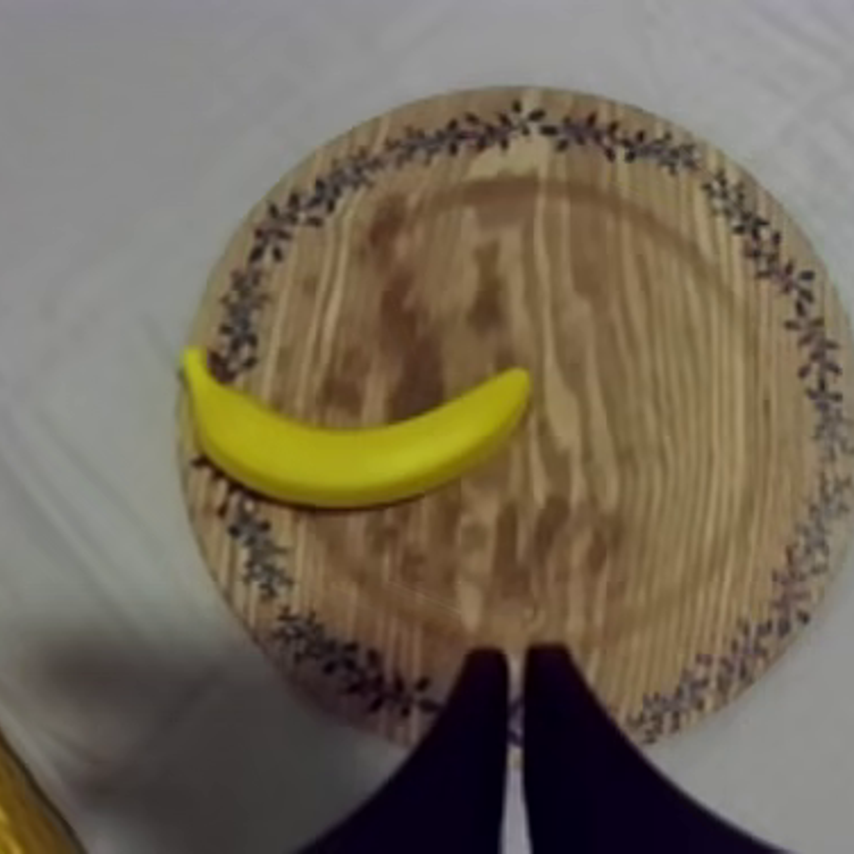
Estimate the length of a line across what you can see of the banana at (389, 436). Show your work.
Physical size ≈ 12.4 cm
Opposite edges: (197, 424), (500, 443)
Apparent size = √((500 - 197)² + (443 - 424)²) = 304 px
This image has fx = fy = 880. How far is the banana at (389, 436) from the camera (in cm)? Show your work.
Distance = focal length × physical size / apparent size = 880 × 12.4 / 304 = 35.9 cm
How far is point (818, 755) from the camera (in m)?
0.351
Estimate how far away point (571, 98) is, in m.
0.378
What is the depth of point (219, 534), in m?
0.356
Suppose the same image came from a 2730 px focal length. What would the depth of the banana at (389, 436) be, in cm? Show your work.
Distance = focal length × physical size / apparent size = 2730 × 12.4 / 304 = 111.4 cm
